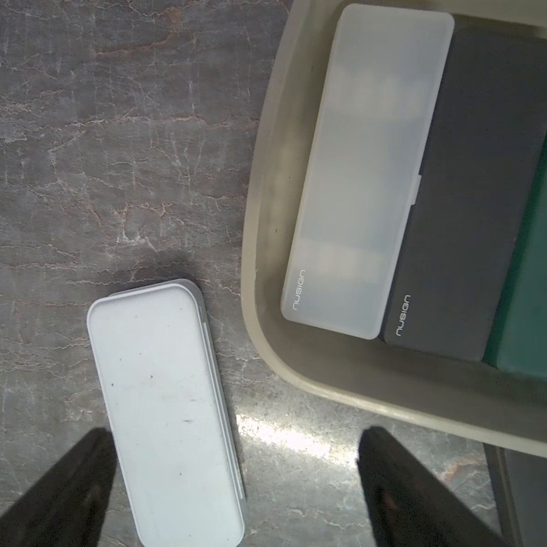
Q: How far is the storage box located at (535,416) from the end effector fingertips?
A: 218 millimeters
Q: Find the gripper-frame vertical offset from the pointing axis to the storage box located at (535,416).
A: down: 76 millimeters
